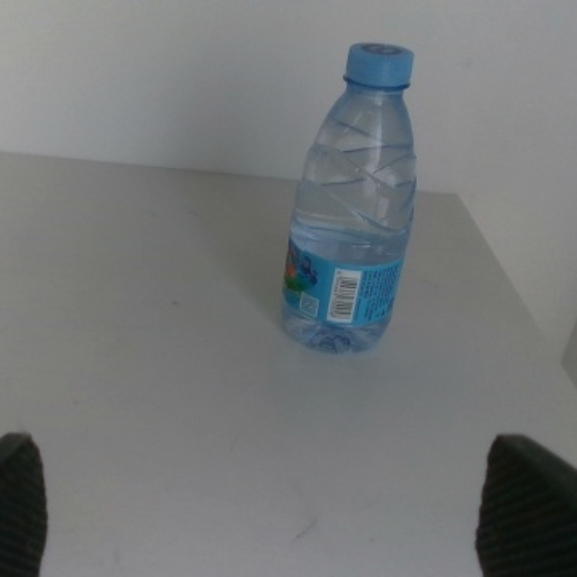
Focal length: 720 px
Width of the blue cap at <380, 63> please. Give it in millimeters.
Probably around 21 millimeters.
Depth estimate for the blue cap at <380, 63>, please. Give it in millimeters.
Depth: 346 millimeters.
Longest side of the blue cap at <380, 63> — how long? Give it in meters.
It measures roughly 0.031 meters.
